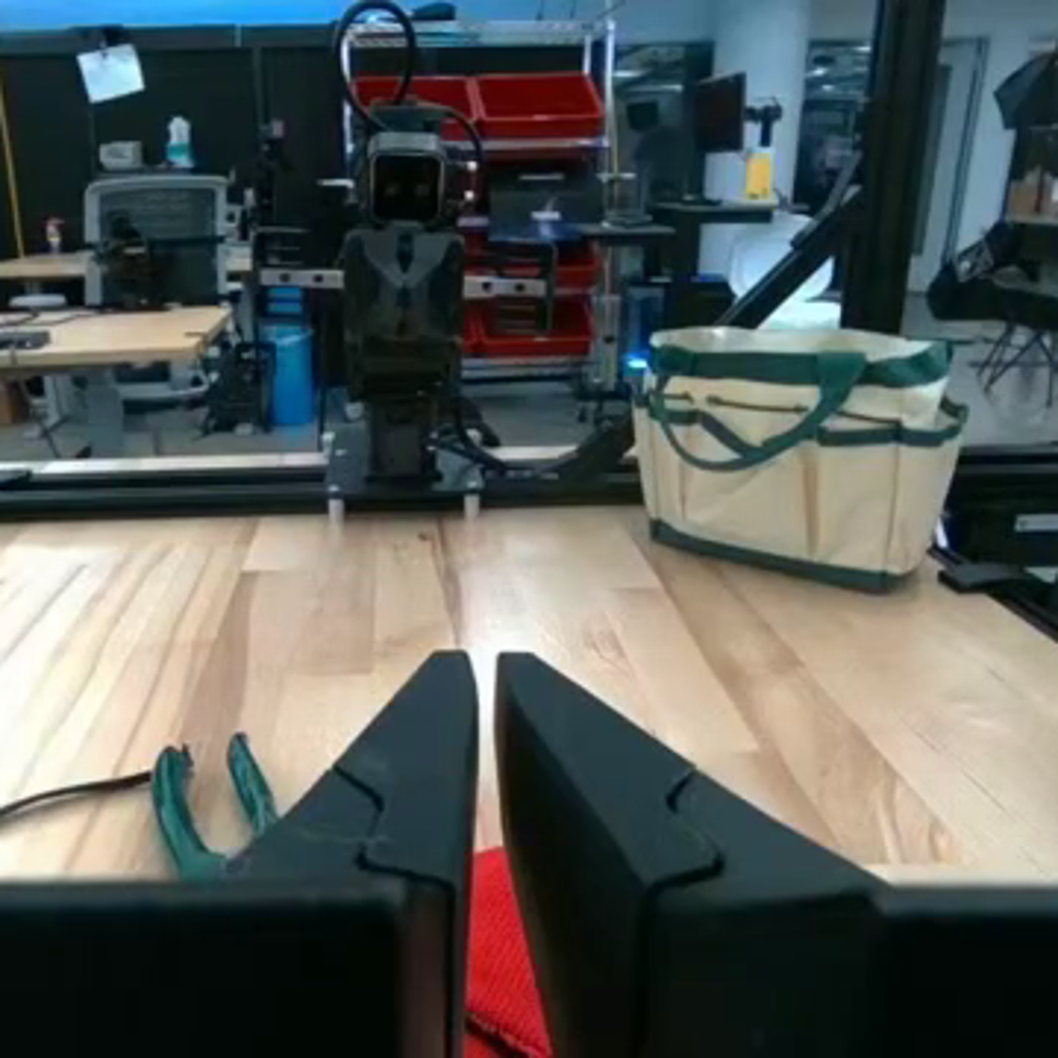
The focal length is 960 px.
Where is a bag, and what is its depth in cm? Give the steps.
Position in the image: (800, 424)
Endpoints: (637, 426), (951, 474)
Apparent size = √((951 - 637)² + (474 - 426)²) = 318 px
Physical size ≈ 19.2 cm
Distance from the camera = focal length · physical size / apparent size = 960 · 19.2 / 318 = 58.0 cm
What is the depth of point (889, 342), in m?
0.62
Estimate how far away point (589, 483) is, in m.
0.77
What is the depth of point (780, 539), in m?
0.61
